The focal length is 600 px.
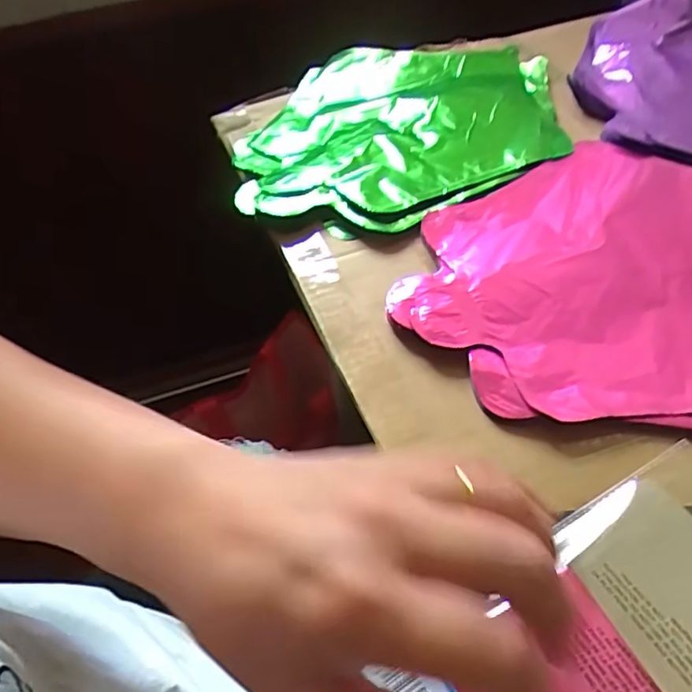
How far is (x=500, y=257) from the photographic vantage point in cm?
36.7

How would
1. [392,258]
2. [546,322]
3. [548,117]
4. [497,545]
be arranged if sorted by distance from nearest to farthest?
1. [497,545]
2. [546,322]
3. [392,258]
4. [548,117]

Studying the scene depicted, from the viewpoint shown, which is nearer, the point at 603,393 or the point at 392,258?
the point at 603,393

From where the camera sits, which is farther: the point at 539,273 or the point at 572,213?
the point at 572,213

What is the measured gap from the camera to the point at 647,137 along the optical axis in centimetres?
45.0

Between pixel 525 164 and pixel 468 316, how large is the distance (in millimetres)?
170

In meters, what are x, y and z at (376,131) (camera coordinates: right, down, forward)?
(0.024, -0.173, 0.481)

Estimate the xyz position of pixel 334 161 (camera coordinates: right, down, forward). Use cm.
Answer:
(-0.9, -14.2, 45.9)

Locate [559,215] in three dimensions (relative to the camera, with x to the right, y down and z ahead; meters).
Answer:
(0.139, -0.085, 0.391)

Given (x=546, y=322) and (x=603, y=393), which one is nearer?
(x=603, y=393)

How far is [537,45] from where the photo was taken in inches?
23.45

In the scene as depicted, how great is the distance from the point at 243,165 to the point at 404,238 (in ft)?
0.503

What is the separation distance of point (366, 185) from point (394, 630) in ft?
1.119

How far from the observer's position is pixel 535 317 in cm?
33.5

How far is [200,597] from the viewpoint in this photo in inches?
7.10

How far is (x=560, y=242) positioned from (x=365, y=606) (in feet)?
0.950

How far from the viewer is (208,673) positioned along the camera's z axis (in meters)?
0.344

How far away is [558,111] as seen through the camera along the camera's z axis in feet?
1.627

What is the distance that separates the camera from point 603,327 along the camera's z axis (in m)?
0.330

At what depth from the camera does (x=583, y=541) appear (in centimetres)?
24.7

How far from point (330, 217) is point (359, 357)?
0.412 feet

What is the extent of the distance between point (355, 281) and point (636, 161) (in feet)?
0.768

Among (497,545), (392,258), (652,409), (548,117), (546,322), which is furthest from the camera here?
(548,117)
